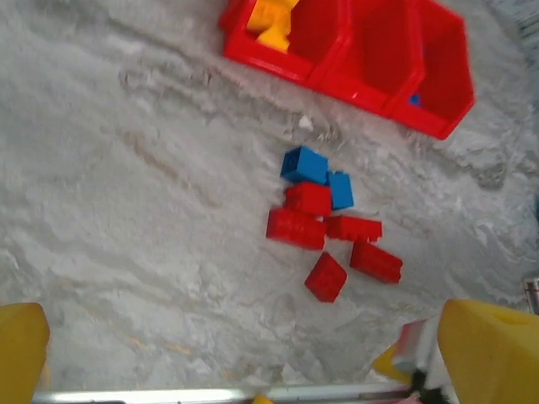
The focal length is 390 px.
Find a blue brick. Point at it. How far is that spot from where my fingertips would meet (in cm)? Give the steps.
Where the fingertips would meet: pixel (241, 324), depth ≈ 9.3 cm
Blue brick: pixel (303, 164), depth ≈ 42.2 cm
Forward = object depth - fingertip depth = 42.2 - 9.3 = 32.9 cm
Right of the fingertips ≈ 7.1 cm
Down from the fingertips ≈ -4.9 cm
Total distance = √(forward² + right² + down²) = √(32.9² + 7.1² + (-4.9)²) = 34.0 cm
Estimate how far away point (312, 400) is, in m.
0.401
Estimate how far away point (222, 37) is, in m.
0.447
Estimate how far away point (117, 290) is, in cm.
33.2
